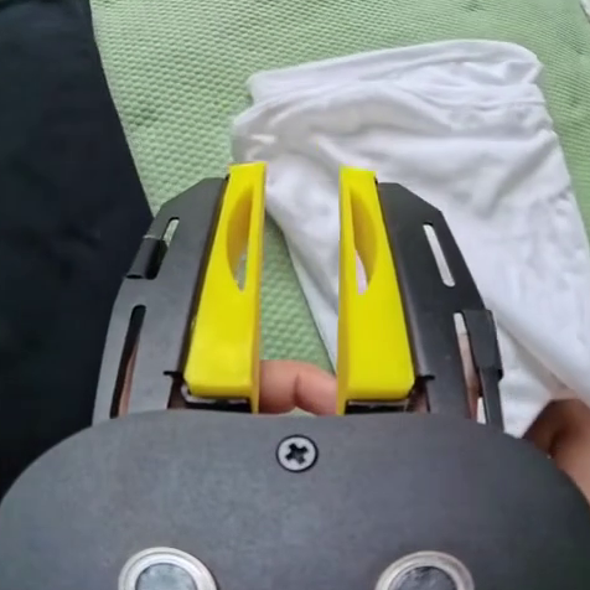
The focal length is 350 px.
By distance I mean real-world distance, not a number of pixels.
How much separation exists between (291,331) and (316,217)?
83 millimetres

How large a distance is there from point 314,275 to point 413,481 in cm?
20.2

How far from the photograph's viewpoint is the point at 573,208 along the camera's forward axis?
0.255 m

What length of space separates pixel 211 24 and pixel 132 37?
0.240 feet

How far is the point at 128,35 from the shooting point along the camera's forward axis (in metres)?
0.222

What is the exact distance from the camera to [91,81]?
17.4cm

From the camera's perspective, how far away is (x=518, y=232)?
256 mm

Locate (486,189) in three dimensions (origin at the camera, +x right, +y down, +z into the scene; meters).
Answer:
(0.160, -0.079, 0.252)

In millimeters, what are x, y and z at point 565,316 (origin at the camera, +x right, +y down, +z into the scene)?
(234, 35, 256)

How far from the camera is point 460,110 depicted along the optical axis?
243 millimetres

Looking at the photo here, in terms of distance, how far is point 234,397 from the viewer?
0.234ft

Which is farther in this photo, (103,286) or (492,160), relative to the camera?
(492,160)

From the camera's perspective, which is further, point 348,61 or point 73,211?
point 348,61

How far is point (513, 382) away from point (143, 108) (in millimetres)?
372

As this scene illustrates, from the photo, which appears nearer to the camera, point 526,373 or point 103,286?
point 103,286

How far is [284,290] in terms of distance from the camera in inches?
9.91

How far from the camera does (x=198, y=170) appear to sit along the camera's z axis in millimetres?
236

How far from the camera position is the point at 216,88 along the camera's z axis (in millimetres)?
238

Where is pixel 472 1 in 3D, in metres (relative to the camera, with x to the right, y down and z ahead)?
(0.219, -0.332, 0.276)

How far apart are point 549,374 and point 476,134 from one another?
0.734 feet

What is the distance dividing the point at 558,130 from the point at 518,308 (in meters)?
0.210
